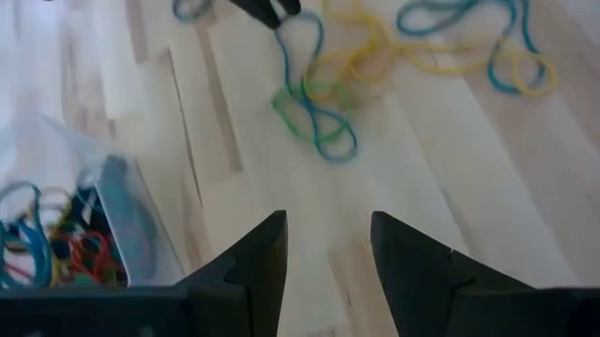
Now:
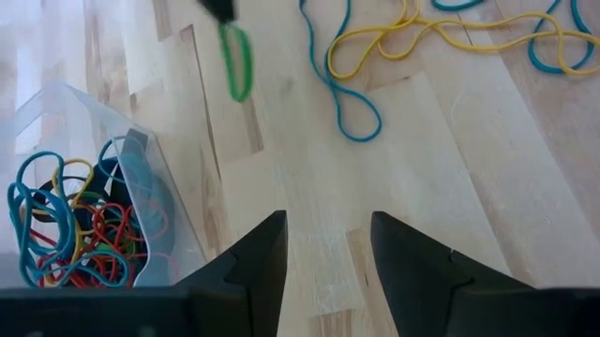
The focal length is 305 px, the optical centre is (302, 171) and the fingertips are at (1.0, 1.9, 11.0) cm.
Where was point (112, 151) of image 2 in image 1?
[90, 178]
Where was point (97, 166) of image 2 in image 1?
[74, 194]
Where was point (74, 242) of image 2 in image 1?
[51, 274]
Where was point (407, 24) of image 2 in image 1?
[377, 48]
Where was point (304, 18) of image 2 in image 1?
[278, 43]
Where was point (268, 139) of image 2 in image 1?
[248, 161]
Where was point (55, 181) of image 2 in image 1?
[31, 212]
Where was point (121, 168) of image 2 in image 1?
[99, 196]
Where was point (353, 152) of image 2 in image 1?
[329, 170]
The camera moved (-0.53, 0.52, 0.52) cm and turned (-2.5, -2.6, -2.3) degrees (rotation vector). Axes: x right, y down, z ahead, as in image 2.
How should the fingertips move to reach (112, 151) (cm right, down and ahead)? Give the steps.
In image 1: (90, 178)
Lens distortion: small
Without the rotation = (90, 178) rotated by (2.5, 2.6, 2.3) degrees = (110, 157)
Parallax in y = 157 − 151 = 6 px, too small to triangulate
Depth by eye ≈ 26.4 cm
Right of the camera ≈ -16.6 cm
Down from the camera ≈ -1.8 cm
Offset = (right, down, depth) − fingertips = (-16.6, -1.8, 26.4) − (1.0, 1.9, 11.0) = (-17.6, -3.7, 15.4) cm
If I closed now, would that point be between the fingertips? no
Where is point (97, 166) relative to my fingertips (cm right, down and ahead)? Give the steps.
In image 1: (74, 194)
Lens distortion: small
Without the rotation = (74, 194) rotated by (2.5, 2.6, 2.3) degrees = (95, 172)
Parallax in y = 172 − 166 = 6 px, too small to triangulate
Depth by eye ≈ 24.3 cm
Right of the camera ≈ -16.6 cm
Down from the camera ≈ -0.4 cm
Offset = (right, down, depth) − fingertips = (-16.6, -0.4, 24.3) − (1.0, 1.9, 11.0) = (-17.6, -2.3, 13.3) cm
If I closed now, would that point be between the fingertips? no
